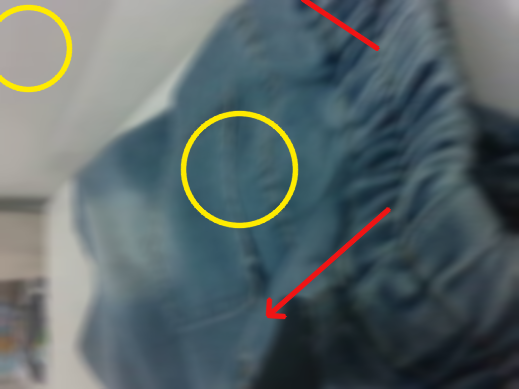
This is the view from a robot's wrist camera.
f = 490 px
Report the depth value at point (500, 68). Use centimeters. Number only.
13.7
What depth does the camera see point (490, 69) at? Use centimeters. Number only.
13.9
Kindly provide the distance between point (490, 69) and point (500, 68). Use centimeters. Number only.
0.3
